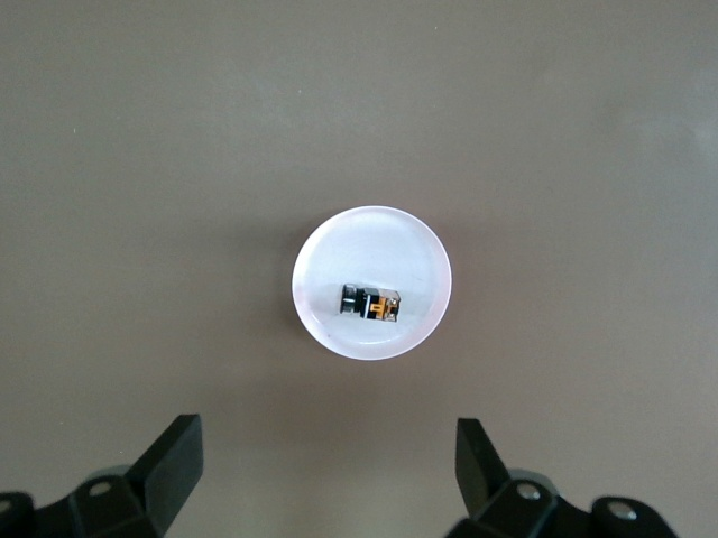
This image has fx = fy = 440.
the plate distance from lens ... 0.507m
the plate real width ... 0.186m
